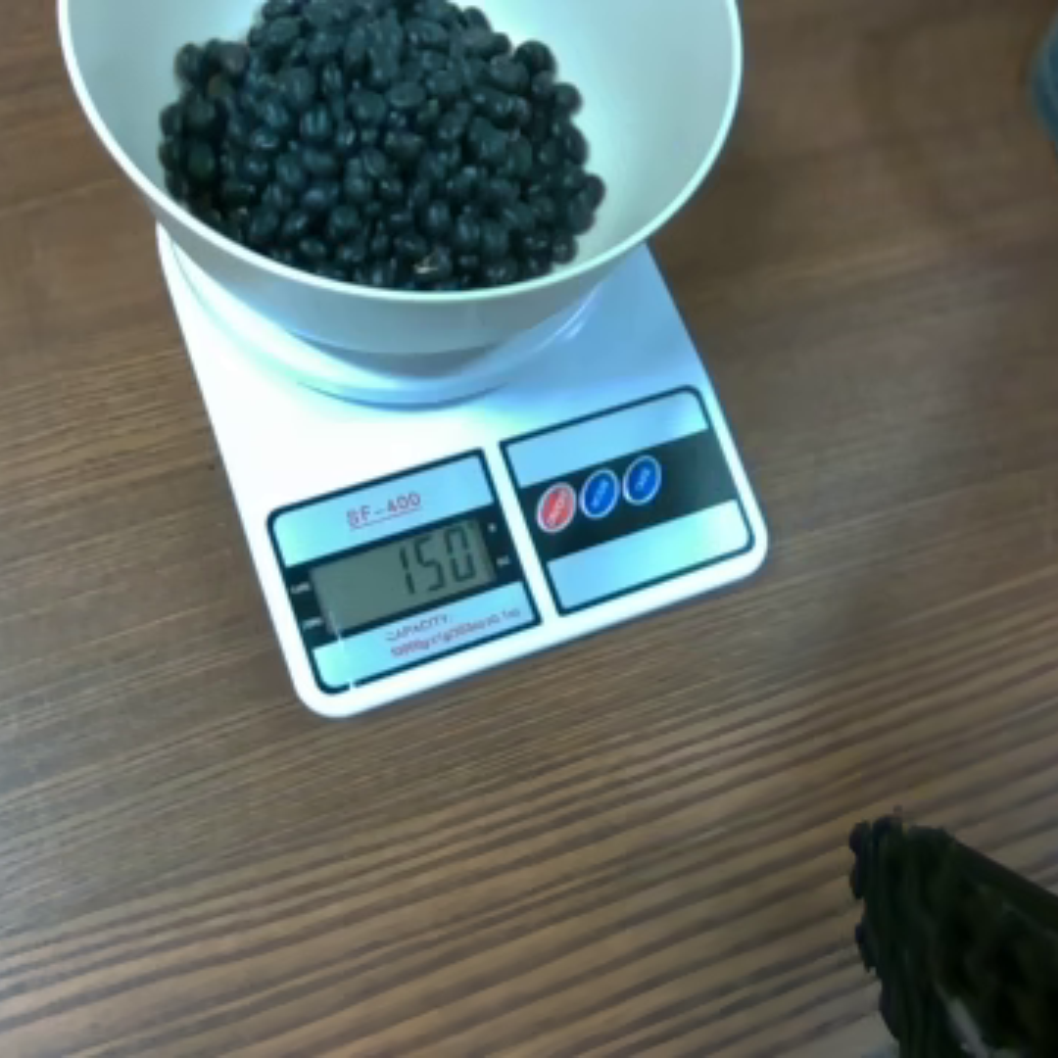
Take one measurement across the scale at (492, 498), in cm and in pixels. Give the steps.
True span ≈ 15.1 cm
Edges: (232, 482), (687, 330)
Span in the image = √((687 − 232)² + (482 − 330)²) = 480 px
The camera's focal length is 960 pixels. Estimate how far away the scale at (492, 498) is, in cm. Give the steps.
Depth = focal length × true span / span in the image = 960 × 15.1 / 480 = 30.2 cm
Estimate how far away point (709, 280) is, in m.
0.34
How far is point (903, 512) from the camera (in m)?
0.32
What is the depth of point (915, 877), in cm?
9.1
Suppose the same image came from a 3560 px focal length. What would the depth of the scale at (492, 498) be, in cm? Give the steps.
Depth = focal length × true span / span in the image = 3560 × 15.1 / 480 = 112.0 cm
